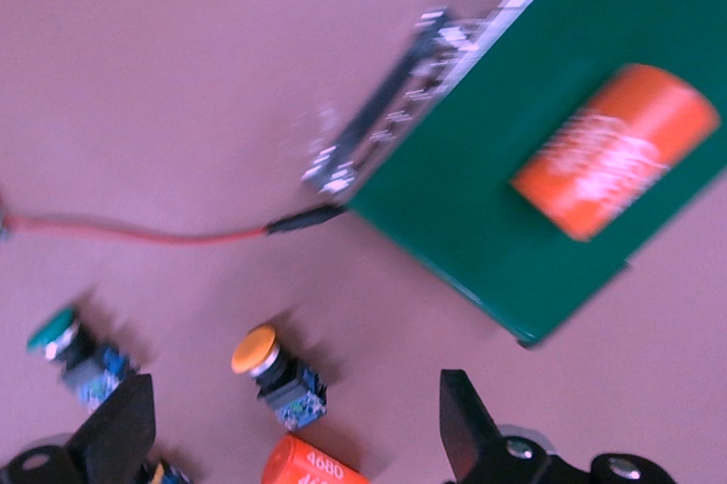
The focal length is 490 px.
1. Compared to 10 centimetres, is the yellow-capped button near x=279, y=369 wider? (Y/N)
N.
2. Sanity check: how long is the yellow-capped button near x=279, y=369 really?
8.3 centimetres.
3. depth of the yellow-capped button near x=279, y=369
35.9 centimetres.
